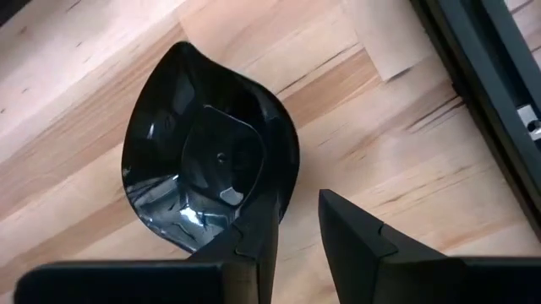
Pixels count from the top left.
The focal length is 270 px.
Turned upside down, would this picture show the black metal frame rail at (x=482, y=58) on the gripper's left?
yes

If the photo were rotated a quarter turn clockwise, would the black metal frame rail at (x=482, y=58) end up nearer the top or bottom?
bottom

